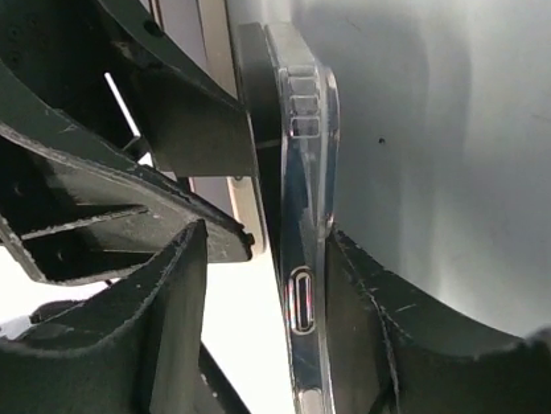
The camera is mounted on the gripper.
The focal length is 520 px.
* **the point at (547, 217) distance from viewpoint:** 10.8 cm
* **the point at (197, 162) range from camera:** 21.9 cm
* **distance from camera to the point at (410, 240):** 15.2 cm
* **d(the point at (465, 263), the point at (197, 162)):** 12.3 cm
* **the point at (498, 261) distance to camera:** 12.3 cm
